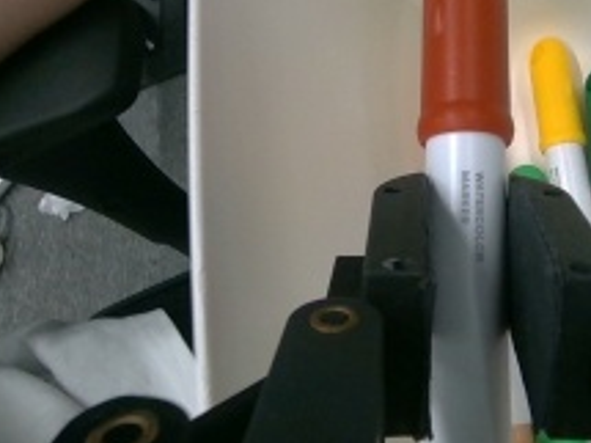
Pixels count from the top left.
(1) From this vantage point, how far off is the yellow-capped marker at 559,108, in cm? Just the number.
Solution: 20
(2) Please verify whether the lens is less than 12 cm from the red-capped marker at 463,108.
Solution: Yes
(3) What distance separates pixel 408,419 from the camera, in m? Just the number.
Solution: 0.08
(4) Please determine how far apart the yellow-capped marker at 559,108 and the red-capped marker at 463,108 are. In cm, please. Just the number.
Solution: 13
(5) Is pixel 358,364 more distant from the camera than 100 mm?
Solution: No
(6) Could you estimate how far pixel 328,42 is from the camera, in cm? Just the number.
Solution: 17
